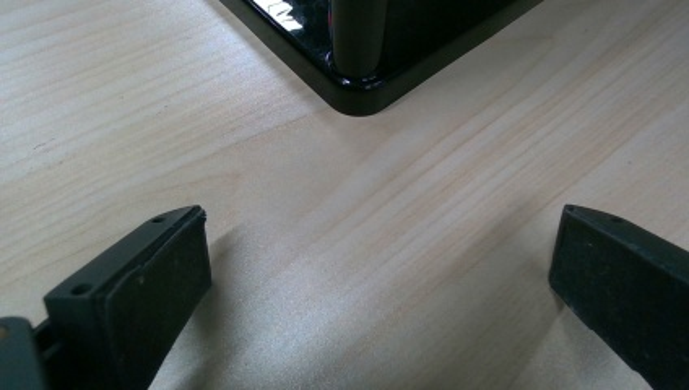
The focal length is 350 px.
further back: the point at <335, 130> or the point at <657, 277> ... The point at <335, 130>
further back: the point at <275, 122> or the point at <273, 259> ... The point at <275, 122>
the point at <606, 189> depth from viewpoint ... 4.4 in
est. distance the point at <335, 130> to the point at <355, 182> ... 0.8 in
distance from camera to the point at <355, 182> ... 4.4 in
